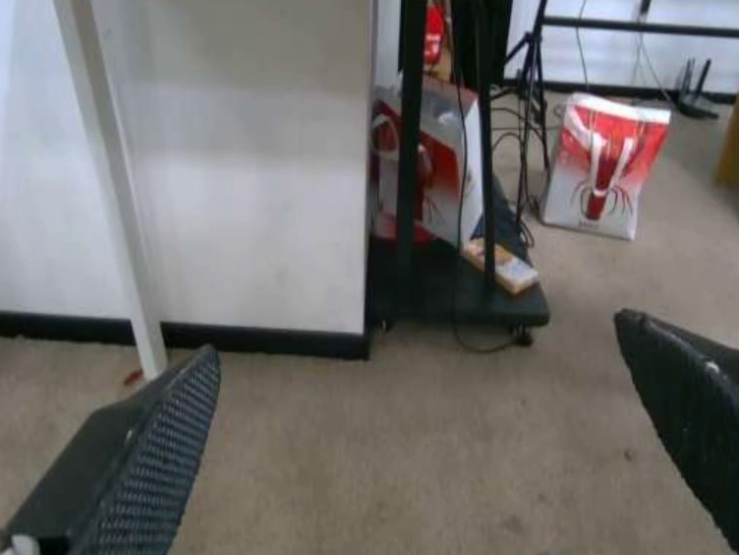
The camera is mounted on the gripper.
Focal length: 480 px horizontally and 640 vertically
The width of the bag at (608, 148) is 0.28 m.
